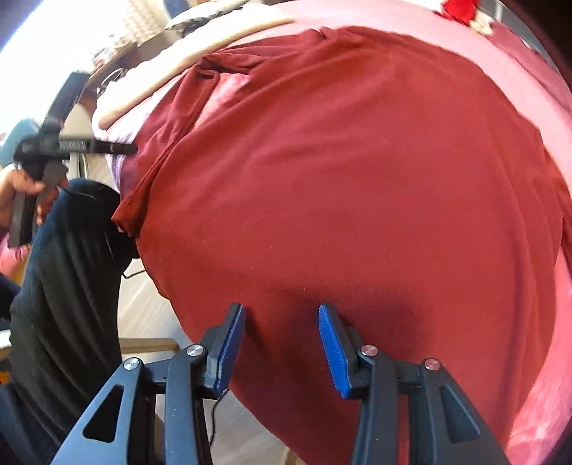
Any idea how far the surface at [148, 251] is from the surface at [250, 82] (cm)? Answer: approximately 19.6 cm
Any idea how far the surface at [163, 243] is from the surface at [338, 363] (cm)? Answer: approximately 14.4 cm
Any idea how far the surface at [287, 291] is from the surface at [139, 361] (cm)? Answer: approximately 8.2 cm
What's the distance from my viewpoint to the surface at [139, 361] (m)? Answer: approximately 0.064 m
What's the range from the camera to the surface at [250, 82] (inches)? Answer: approximately 7.3 in
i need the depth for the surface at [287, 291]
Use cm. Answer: approximately 11.9 cm
